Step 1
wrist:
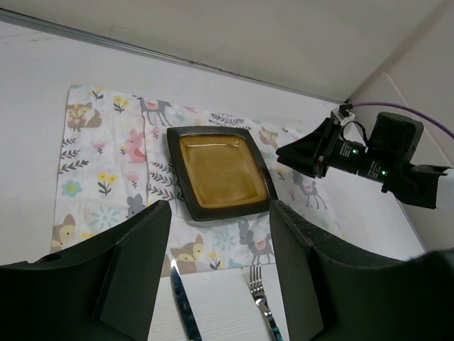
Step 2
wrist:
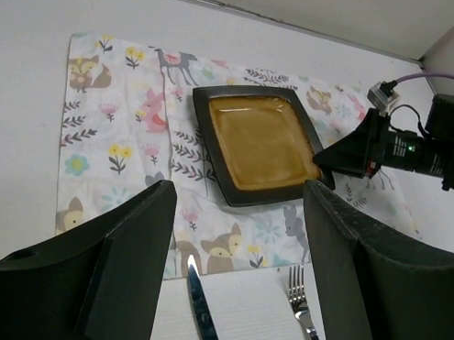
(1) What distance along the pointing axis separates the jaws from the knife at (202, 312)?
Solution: 2.3 cm forward.
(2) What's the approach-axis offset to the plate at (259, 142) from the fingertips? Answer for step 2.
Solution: Close to 26.8 cm.
